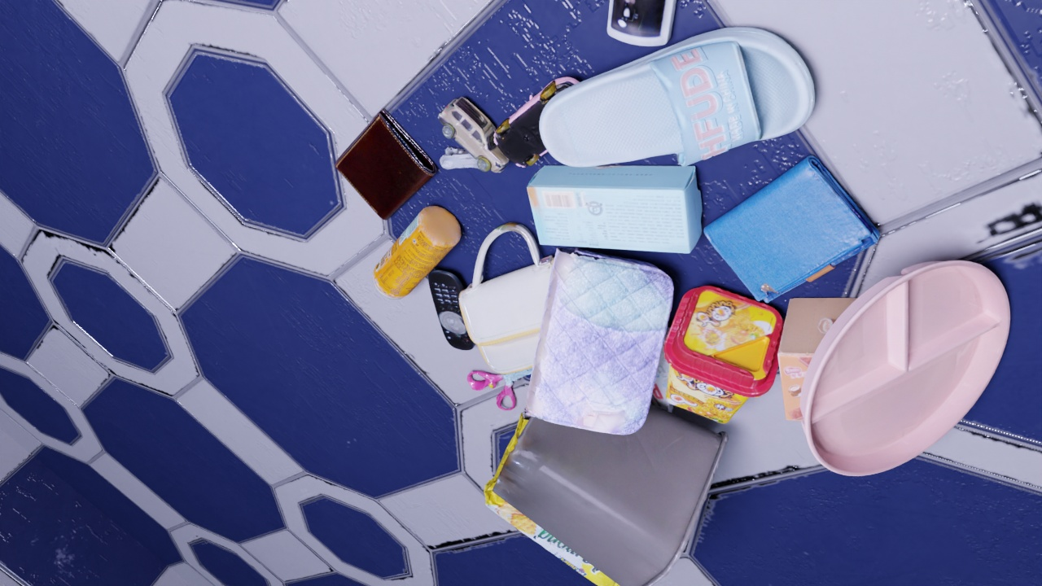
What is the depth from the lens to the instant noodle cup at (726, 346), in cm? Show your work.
Opposite edges: (742, 296), (700, 416)
Actual size parallel to the image plane ≈ 13.9 cm
Apparent size = √((742 − 700)² + (416 − 296)²) = 127 px
Focal length ≈ 750 px
Distance from the camera = focal length × actual size / apparent size = 750 × 13.9 / 127 = 82.1 cm
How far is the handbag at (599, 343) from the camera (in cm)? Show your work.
Opposite edges: (618, 258), (585, 429)
Actual size parallel to the image plane ≈ 19.4 cm
Apparent size = √((618 − 585)² + (429 − 258)²) = 174 px
Distance from the camera = focal length × actual size / apparent size = 750 × 19.4 / 174 = 83.6 cm
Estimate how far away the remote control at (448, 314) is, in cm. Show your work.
Opposite edges: (443, 269), (461, 349)
Actual size parallel to the image plane ≈ 11.0 cm
Apparent size = √((461 − 443)² + (349 − 269)²) = 82 px
Distance from the camera = focal length × actual size / apparent size = 750 × 11.0 / 82 = 100.6 cm
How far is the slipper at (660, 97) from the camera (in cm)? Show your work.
Opposite edges: (543, 146), (805, 64)
Actual size parallel to the image plane ≈ 24.5 cm
Apparent size = √((805 − 543)² + (146 − 64)²) = 275 px
Distance from the camera = focal length × actual size / apparent size = 750 × 24.5 / 275 = 66.8 cm
